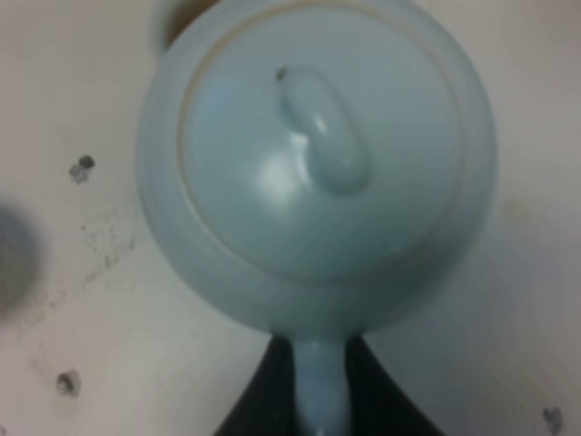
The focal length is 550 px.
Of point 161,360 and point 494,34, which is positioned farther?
point 494,34

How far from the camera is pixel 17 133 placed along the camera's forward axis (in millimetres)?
250

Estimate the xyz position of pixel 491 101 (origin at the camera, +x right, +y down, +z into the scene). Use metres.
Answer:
(0.095, -0.056, 0.267)

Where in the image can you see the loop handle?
(320,386)

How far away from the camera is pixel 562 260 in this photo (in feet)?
0.829

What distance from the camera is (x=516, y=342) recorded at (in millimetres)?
244

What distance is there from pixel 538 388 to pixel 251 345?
0.125 meters

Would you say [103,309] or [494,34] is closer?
[103,309]

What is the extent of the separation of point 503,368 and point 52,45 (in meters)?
0.249

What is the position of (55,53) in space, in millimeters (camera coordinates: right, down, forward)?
(-109, -77, 258)

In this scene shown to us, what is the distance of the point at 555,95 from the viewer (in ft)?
0.882

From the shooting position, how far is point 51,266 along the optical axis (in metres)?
0.241

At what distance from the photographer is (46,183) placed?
9.73 inches

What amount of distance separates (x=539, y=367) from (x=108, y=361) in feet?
0.608

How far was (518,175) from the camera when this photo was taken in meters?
0.260

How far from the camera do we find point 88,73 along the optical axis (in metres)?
0.257

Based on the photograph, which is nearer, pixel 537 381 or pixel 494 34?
pixel 537 381

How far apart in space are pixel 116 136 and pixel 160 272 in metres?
0.066
